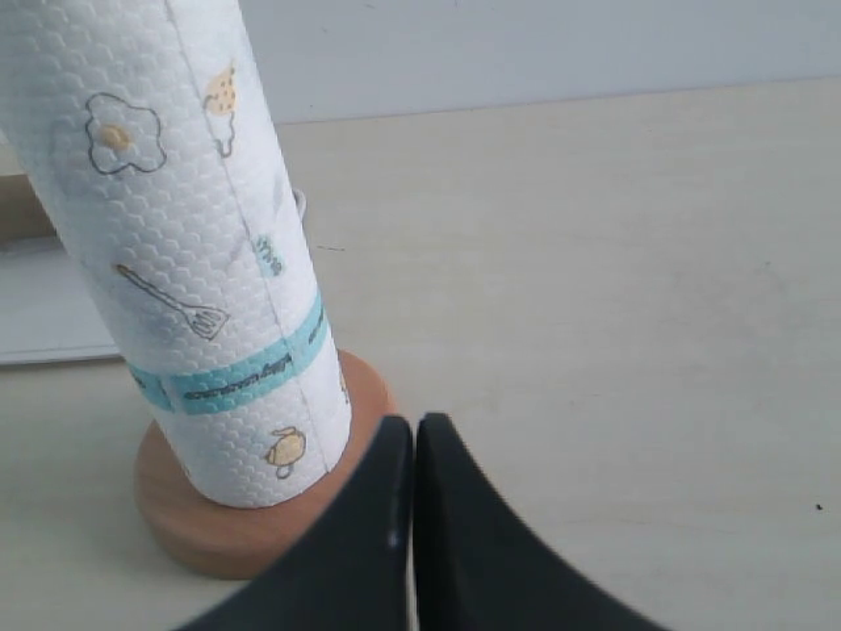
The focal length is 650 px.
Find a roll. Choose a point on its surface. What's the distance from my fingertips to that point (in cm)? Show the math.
Where the fingertips would meet: pixel (415, 461), depth ≈ 12.0 cm
Roll: pixel (185, 251), depth ≈ 18.7 cm
Forward = object depth - fingertip depth = 18.7 - 12.0 = 6.7 cm
Right of the fingertips ≈ -6.6 cm
Down from the fingertips ≈ -4.3 cm
Total distance = √(forward² + right² + down²) = √(6.7² + (-6.6)² + (-4.3)²) = 10.3 cm
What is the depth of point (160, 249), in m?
0.18
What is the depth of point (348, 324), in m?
0.41
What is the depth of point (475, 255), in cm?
45.3
